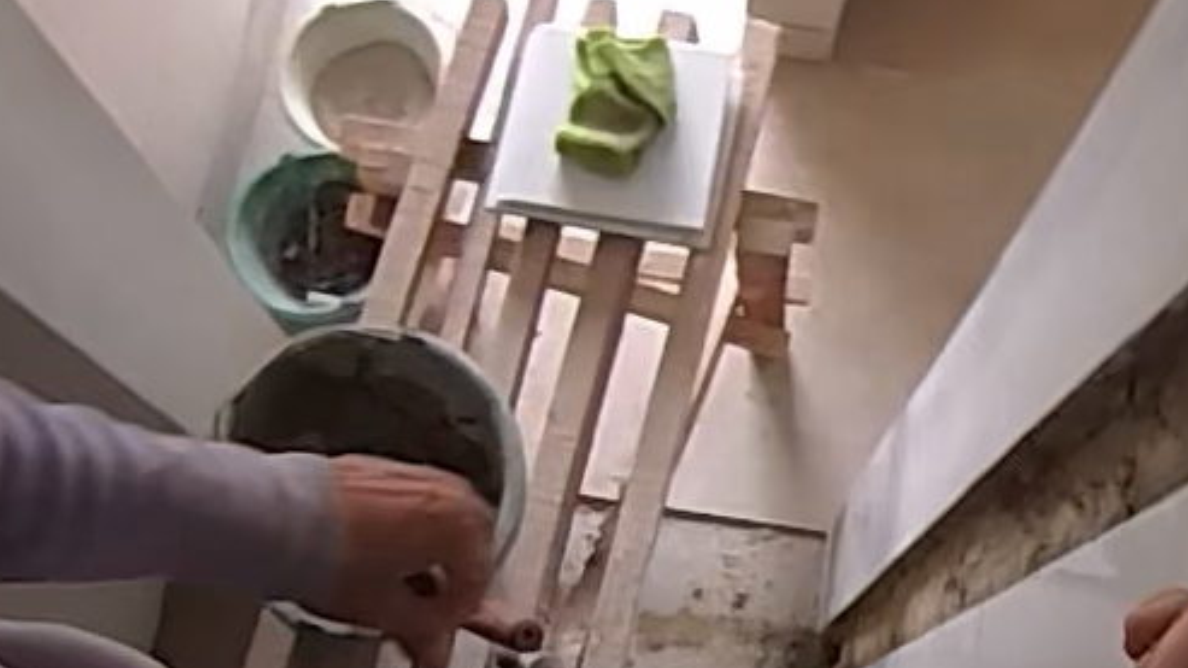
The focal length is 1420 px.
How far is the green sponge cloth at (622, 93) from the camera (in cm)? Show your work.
Opposite edges: (613, 27), (613, 177)
Actual size ~ 14.7 cm
Size in the image = 177 - 27 = 150 px
Distance from the camera = focal length * actual size / size in the image = 1420 * 14.7 / 150 = 139.2 cm
